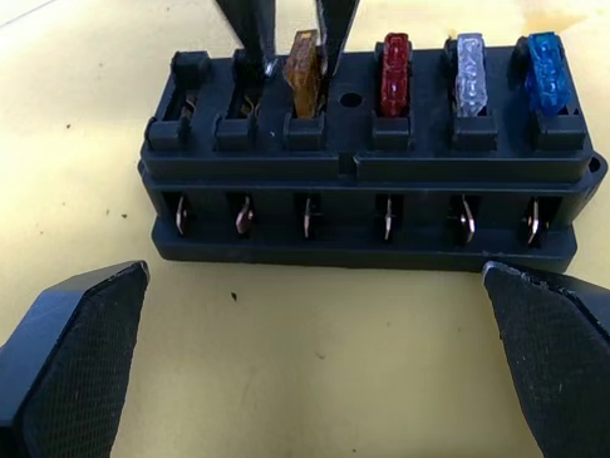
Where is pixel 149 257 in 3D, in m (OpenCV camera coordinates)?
(-0.040, 0.007, 0.124)

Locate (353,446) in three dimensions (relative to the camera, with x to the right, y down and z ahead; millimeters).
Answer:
(9, 42, 96)

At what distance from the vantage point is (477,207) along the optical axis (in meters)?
0.106

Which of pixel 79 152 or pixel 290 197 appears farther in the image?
pixel 79 152

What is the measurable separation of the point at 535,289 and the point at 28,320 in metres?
0.079

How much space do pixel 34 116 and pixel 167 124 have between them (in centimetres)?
8.5

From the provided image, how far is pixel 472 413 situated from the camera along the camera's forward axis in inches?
3.83

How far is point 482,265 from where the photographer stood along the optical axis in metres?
0.110

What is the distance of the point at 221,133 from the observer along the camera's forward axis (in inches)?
4.02

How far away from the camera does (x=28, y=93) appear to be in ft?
0.556

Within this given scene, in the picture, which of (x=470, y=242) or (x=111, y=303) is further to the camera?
(x=470, y=242)

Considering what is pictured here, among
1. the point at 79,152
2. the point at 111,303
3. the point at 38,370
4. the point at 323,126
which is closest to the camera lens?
the point at 38,370

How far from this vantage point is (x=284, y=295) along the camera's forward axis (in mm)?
117

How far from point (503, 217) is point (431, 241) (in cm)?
1.5

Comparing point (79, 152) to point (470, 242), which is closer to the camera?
point (470, 242)

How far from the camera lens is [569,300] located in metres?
0.076

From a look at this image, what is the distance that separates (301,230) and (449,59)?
5.0 cm

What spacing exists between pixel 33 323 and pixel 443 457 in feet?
0.245

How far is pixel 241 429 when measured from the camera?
10.0 centimetres

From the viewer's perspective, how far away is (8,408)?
54 millimetres

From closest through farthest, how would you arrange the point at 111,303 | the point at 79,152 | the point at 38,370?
the point at 38,370, the point at 111,303, the point at 79,152

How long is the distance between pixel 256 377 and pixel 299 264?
0.090 ft

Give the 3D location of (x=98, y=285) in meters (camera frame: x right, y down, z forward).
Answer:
(-0.034, 0.009, 0.079)
